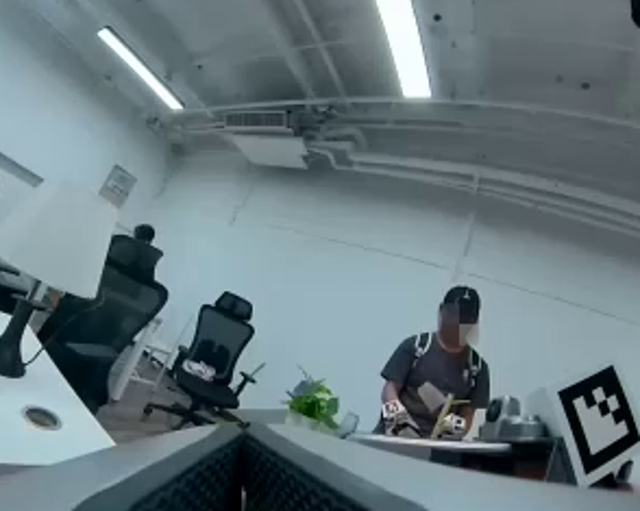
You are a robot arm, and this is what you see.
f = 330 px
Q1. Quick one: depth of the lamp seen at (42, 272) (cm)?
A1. 37 cm.

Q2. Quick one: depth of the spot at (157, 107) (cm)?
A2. 387 cm.

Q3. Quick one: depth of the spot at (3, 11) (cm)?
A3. 214 cm.

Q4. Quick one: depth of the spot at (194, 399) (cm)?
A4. 215 cm.

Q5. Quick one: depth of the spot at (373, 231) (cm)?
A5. 329 cm.

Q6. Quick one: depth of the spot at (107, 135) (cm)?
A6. 374 cm.

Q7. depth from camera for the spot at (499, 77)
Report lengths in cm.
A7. 257 cm.

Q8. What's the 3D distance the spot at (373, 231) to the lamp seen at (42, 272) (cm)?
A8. 307 cm.

